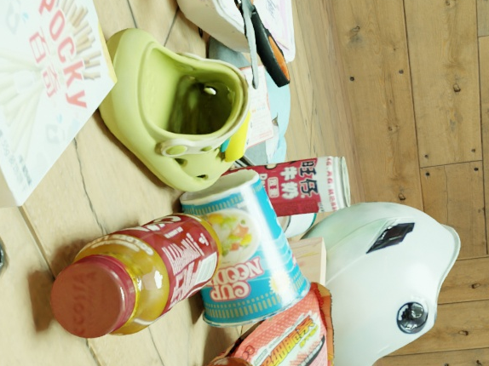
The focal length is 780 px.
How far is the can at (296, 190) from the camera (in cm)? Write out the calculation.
Edge pixels: (226, 174), (345, 160)
Real span ≈ 11.7 cm
Apparent span = √((345 - 226)² + (174 - 160)²) = 120 px
Depth = focal length · real span / apparent span = 780 · 11.7 / 120 = 76.0 cm
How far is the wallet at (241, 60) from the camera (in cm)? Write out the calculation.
Edge pixels: (217, 41), (253, 164)
Real span ≈ 13.8 cm
Apparent span = √((253 - 217)² + (164 - 41)²) = 128 px
Depth = focal length · real span / apparent span = 780 · 13.8 / 128 = 84.1 cm
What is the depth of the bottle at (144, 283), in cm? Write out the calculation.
Edge pixels: (50, 303), (219, 251)
Real span ≈ 10.7 cm
Apparent span = √((219 - 50)² + (303 - 251)²) = 177 px
Depth = focal length · real span / apparent span = 780 · 10.7 / 177 = 47.2 cm
